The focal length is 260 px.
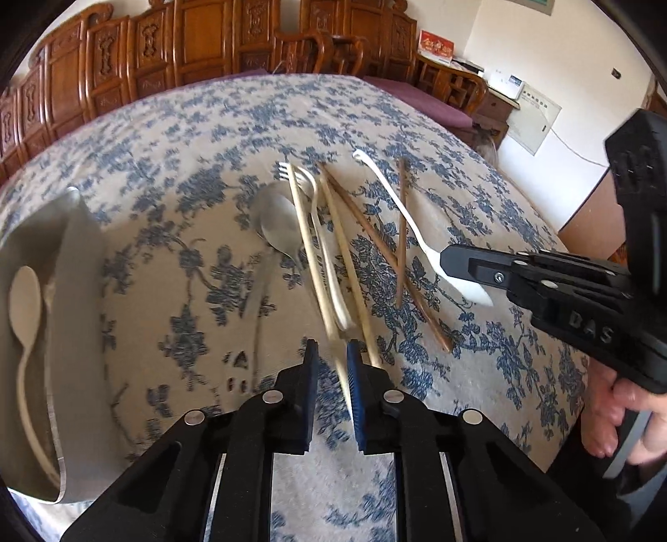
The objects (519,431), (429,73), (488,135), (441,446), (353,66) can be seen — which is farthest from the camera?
(488,135)

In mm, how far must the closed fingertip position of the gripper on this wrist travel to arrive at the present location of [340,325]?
21

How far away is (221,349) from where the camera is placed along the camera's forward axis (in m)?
0.129

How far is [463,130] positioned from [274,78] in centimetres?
86.4

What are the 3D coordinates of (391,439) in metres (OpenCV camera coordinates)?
(0.017, 0.046, 0.065)

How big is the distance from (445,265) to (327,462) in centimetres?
12.6

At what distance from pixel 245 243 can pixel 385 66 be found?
147.6 cm

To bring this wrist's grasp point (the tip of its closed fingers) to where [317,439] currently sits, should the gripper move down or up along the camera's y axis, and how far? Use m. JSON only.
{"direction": "down", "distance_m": 0.043}

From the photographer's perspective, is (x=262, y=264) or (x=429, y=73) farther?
(x=429, y=73)

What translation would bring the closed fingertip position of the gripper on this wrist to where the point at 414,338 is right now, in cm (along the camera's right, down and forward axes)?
(5.1, -0.1, 2.1)

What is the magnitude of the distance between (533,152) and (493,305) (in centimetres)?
168.5

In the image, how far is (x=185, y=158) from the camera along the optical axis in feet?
0.716

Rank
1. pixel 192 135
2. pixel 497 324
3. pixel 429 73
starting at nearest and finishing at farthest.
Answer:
pixel 497 324
pixel 192 135
pixel 429 73

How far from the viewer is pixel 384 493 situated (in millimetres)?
98

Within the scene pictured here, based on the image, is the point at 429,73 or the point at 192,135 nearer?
the point at 192,135

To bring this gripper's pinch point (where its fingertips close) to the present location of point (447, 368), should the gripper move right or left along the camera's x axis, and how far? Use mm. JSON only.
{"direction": "right", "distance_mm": 72}

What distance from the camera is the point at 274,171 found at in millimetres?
220

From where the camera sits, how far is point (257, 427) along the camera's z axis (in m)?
0.062

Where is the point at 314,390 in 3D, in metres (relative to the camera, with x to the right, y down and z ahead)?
(-0.007, 0.039, 0.089)

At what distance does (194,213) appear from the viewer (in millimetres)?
177

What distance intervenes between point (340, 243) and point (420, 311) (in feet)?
0.238

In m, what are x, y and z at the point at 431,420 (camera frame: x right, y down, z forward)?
(0.029, 0.041, 0.065)

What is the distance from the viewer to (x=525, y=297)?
0.287 feet

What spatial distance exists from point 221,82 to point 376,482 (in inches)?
27.07

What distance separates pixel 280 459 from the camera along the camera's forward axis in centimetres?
10.3

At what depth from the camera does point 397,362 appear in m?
0.141

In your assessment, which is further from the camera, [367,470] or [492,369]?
[492,369]
